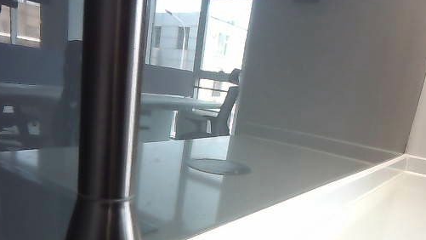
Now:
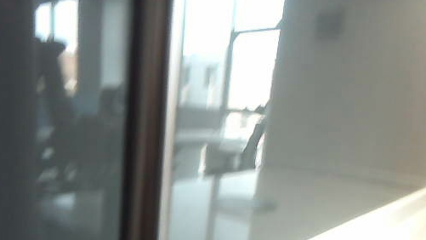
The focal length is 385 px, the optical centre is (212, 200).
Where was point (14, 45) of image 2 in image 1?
out of view
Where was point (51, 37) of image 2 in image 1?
out of view
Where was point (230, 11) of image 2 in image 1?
out of view
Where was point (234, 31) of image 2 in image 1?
out of view
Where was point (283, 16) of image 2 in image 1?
out of view
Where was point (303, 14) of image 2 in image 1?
out of view
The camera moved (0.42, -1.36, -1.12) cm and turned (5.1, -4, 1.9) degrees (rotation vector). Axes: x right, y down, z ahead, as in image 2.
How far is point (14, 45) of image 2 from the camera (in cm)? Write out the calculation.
Same point in image 1: out of view, so can't triangulate
Depth ≈ 19.8 cm
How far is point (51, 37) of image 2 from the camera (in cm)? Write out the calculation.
Same point in image 1: out of view, so can't triangulate
Depth ≈ 21.2 cm
